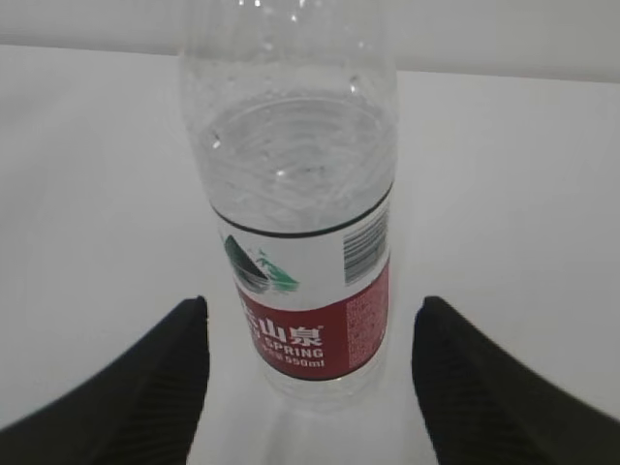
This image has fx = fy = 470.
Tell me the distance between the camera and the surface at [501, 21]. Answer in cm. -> 40.8 cm
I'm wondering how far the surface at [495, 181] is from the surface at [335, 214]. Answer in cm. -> 22.7 cm
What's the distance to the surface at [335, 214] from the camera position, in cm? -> 13.7 cm
